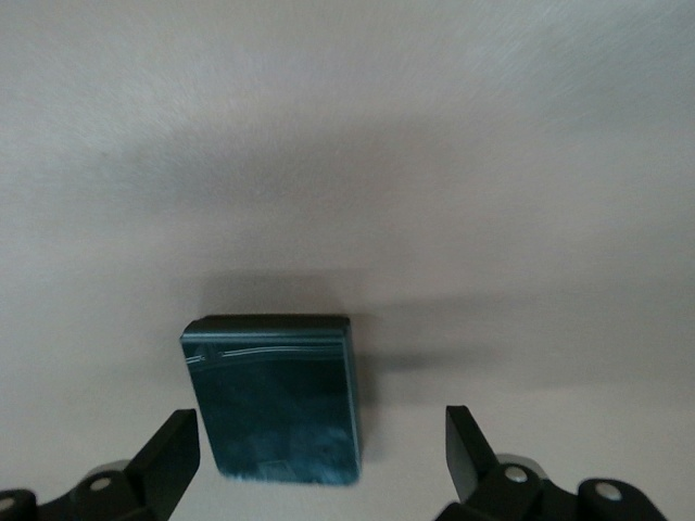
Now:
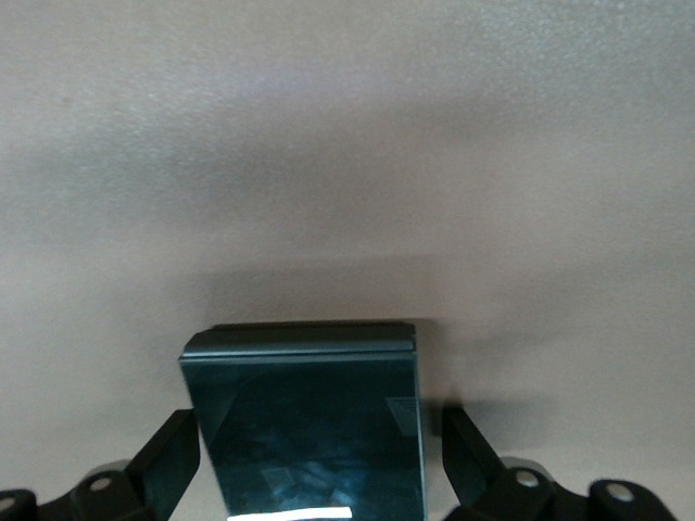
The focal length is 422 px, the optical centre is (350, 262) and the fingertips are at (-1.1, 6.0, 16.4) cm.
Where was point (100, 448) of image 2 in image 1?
[116, 408]
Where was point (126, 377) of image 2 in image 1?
[138, 352]
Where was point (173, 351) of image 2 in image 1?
[174, 333]
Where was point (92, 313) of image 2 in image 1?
[115, 304]
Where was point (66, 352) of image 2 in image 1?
[94, 332]
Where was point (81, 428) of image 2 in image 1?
[101, 391]
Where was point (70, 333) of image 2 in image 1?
[97, 319]
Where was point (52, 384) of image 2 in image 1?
[81, 357]
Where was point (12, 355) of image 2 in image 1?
[53, 333]
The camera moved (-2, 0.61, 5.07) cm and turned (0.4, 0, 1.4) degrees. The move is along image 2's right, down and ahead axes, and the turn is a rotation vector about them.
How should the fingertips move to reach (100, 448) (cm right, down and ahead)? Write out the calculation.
In image 1: (116, 408)
Lens distortion: small
Without the rotation = (116, 408) rotated by (-0.4, 0, -1.4) degrees = (119, 417)
Disparity in y = 417 - 448 = -31 px
Pixels from centre = 417 - 262 = 155 px
Depth = (focal length * move down - pixels from centre * move ahead) / disparity = (422 * 0.61 - 155 * 5.07) / (-31) = (257.42 - 785.85) / (-31) = -528.43 / (-31) = 17.0 cm
Right of the camera ~ -10.2 cm
Down from the camera ~ 7.7 cm
From the fingertips = (right, down, depth) - fingertips = (-10.2, 7.7, 17.0) - (-1.1, 6.0, 16.4) = (-9.1, 1.7, 0.6) cm
Between the fingers? no
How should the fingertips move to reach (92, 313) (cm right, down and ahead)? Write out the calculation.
In image 1: (115, 304)
Lens distortion: small
Without the rotation = (115, 304) rotated by (-0.4, 0, -1.4) degrees = (116, 313)
Disparity in x = 116 - 92 = 24 px
Pixels from centre = 116 - 350 = -234 px
Depth = (focal length * move right - pixels from centre * move ahead) / disparity = (422 * (-2) - (-234) * 5.07) / 24 = (-844 - (-1186.38)) / 24 = 342.38 / 24 = 14.3 cm
Right of the camera = (x - centre x) * depth / focal length = (92 - 350) * 14.3 / 422 = -8.7 cm
Down from the camera = (y - centre y) * depth / focal length = (313 - 262) * 14.3 / 422 = 1.7 cm
From the fingertips = (right, down, depth) - fingertips = (-8.7, 1.7, 14.3) - (-1.1, 6.0, 16.4) = (-7.6, -4.3, -2.1) cm
Between the fingers? no
